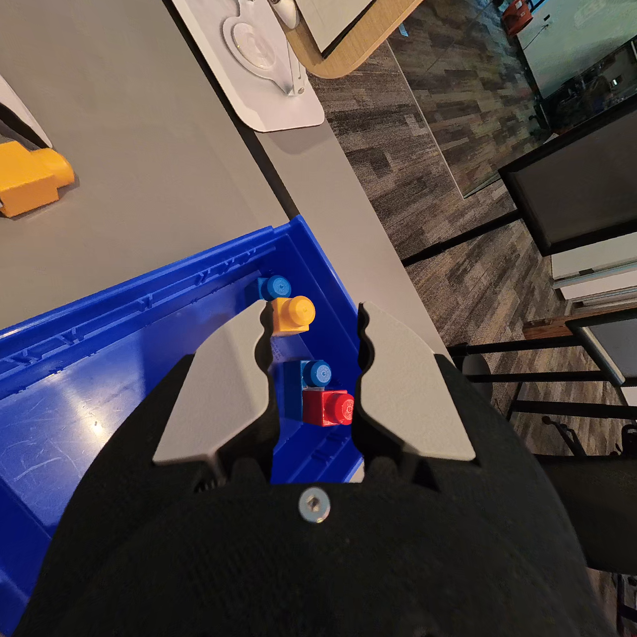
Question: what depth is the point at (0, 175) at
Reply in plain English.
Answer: Estimated at 0.189 m.

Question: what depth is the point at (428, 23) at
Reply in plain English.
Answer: Estimated at 2.726 m.

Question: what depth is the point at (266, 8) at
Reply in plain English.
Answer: Estimated at 0.404 m.

